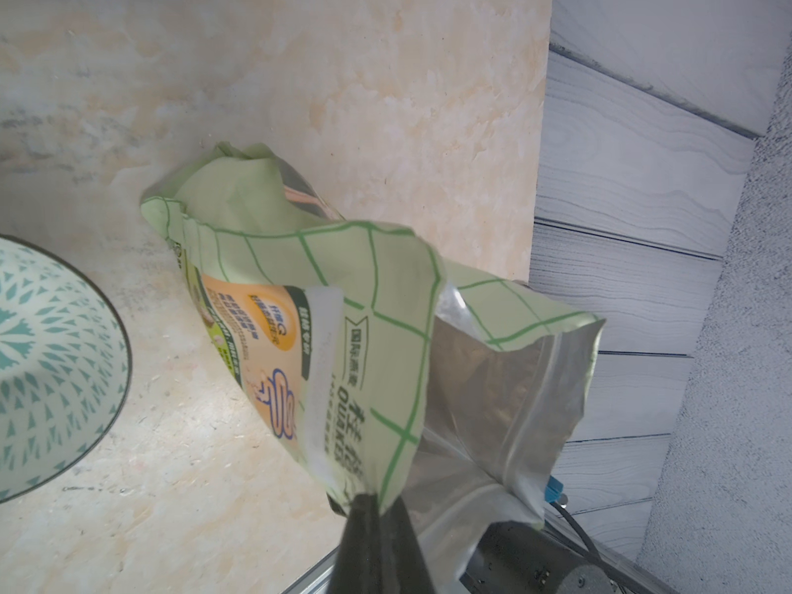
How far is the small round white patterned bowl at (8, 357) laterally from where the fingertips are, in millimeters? left: 189
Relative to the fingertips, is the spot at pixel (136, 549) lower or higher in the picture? lower
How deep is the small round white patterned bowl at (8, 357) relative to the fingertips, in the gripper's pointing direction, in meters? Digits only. 0.084
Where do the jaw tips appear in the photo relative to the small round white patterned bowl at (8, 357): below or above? below
